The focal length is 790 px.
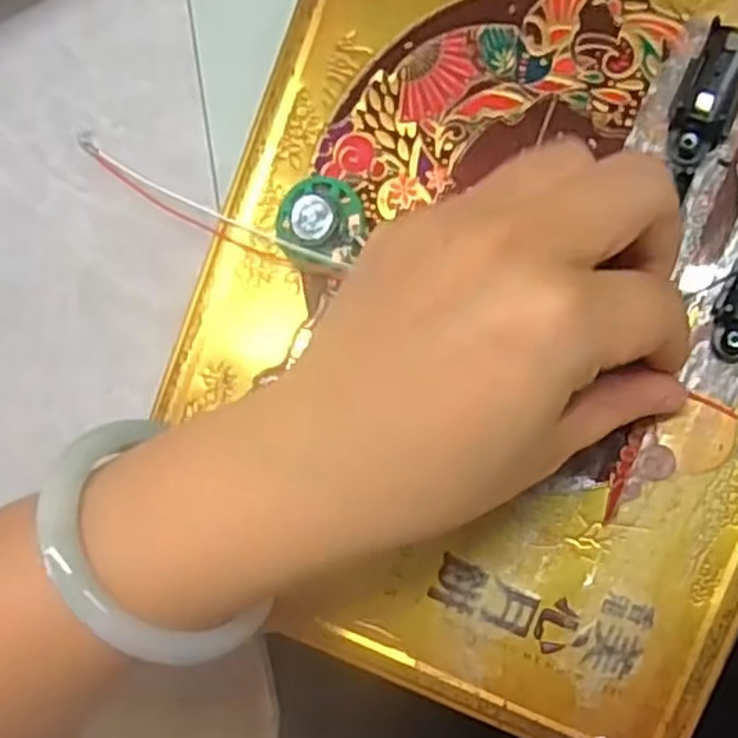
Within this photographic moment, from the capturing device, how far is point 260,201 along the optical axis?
0.267 meters

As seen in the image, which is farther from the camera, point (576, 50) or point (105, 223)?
point (105, 223)

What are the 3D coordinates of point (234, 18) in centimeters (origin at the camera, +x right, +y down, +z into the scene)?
(-4.0, -10.9, 29.0)

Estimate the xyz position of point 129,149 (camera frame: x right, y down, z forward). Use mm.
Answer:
(-77, -70, 297)

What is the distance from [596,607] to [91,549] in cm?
13.8

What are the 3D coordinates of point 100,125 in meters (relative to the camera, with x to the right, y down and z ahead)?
(-0.087, -0.078, 0.301)

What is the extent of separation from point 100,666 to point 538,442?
0.162 metres

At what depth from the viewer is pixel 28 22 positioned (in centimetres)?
31.2

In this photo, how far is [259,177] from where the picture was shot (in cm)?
26.9

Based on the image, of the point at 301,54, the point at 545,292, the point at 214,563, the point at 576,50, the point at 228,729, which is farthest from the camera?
the point at 228,729

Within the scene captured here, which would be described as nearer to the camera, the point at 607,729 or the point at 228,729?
the point at 607,729

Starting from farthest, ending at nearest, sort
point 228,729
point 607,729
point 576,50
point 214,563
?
1. point 228,729
2. point 576,50
3. point 607,729
4. point 214,563

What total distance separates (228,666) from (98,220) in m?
0.641

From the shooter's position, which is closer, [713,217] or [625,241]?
[625,241]

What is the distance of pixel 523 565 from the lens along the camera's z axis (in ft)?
0.751

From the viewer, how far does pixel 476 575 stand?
232 millimetres

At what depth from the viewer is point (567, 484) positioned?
229 millimetres

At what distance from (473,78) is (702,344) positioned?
104 mm

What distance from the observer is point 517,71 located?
0.817 feet

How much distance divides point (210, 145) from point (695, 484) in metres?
0.192

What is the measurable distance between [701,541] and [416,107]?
0.155 meters

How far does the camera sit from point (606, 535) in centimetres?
22.3

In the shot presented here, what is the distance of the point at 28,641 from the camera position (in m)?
0.239
